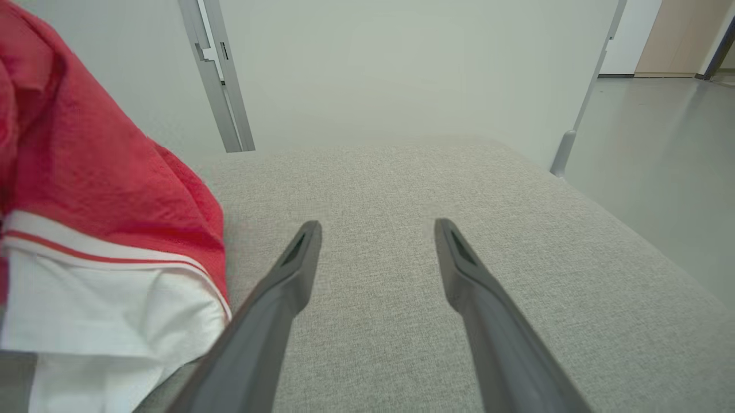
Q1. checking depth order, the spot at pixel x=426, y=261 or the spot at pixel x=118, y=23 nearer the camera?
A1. spot at pixel x=426, y=261

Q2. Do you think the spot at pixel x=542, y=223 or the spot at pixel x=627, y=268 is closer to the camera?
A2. spot at pixel x=627, y=268

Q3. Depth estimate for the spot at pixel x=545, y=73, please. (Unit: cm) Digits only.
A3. 77.3

